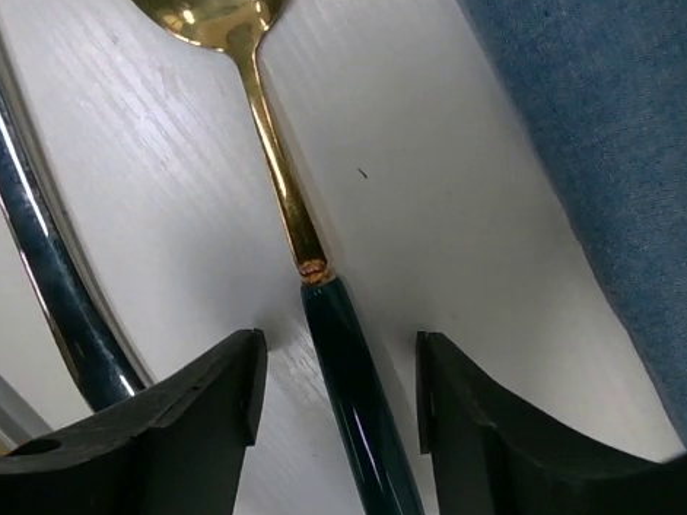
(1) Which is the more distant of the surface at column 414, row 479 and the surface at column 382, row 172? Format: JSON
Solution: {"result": "surface at column 414, row 479"}
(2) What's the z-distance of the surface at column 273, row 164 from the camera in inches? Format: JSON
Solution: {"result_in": 5.2}
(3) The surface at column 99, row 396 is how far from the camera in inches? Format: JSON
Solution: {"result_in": 6.3}
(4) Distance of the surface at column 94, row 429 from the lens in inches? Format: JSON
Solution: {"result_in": 3.3}
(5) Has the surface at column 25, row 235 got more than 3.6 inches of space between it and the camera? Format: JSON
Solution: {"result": true}
